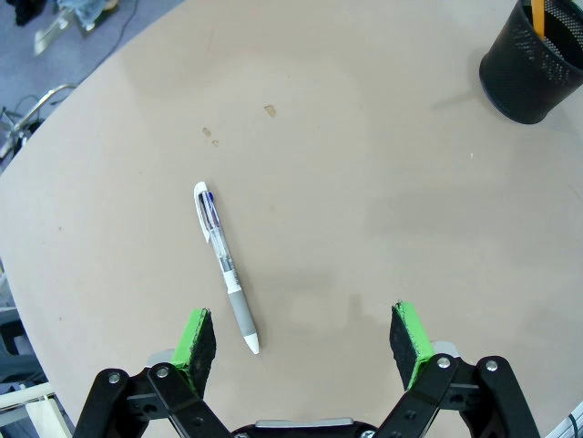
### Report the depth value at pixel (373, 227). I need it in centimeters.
The distance between the lens and pixel (373, 227) is 24.1 centimeters.

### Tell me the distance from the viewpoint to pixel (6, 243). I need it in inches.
The z-distance from the camera to pixel (6, 243) is 11.7 inches.

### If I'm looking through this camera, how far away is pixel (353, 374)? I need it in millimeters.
The distance from the camera to pixel (353, 374) is 231 millimeters.

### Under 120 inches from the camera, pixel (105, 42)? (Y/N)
Y

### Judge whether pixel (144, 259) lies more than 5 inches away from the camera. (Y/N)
Y

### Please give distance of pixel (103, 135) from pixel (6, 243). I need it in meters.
A string stretched from pixel (103, 135) to pixel (6, 243) would measure 0.197 meters.

